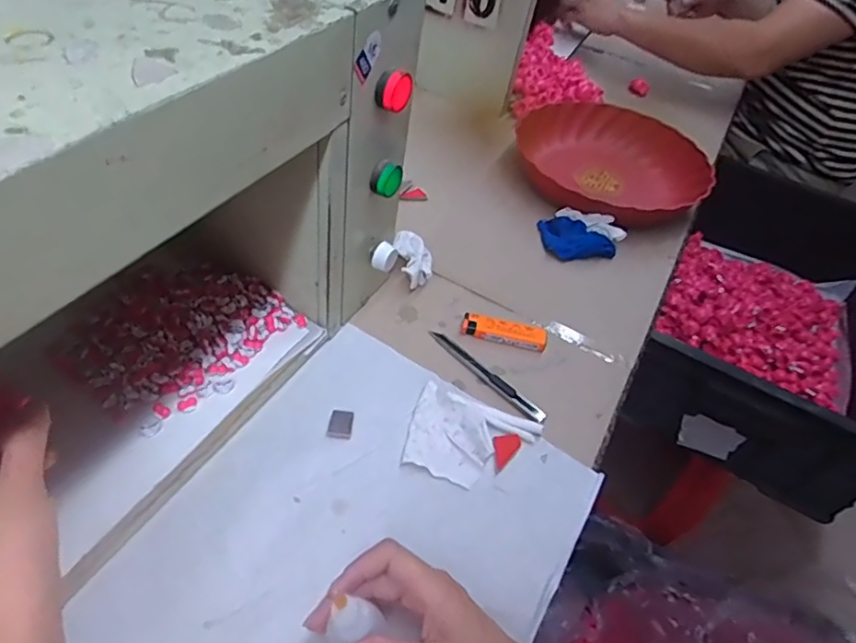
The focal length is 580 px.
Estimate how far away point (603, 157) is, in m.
0.711
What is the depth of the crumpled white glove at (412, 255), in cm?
59.0
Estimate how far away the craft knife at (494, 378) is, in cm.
52.2
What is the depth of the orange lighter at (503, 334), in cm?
55.3
